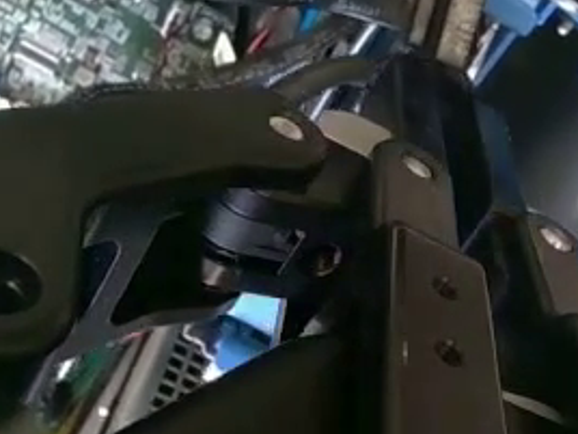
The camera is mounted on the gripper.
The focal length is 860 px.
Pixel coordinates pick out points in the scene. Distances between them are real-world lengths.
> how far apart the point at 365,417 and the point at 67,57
approx. 10.6 inches
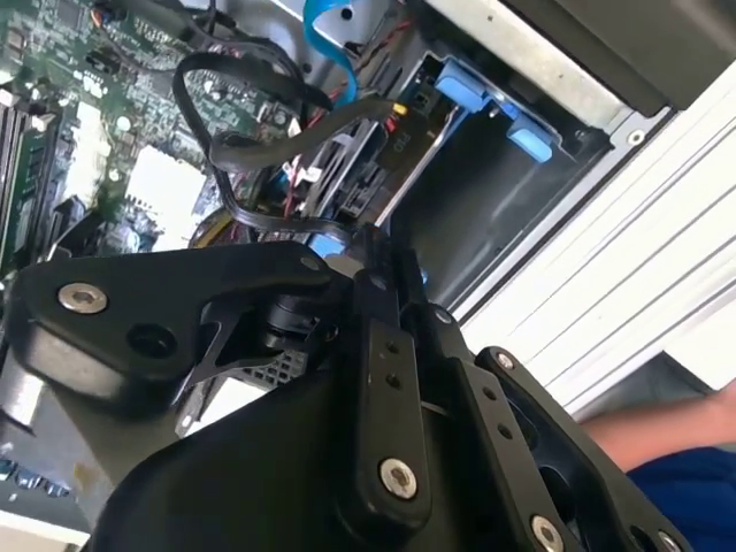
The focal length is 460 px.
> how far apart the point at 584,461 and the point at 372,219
approx. 4.7 inches
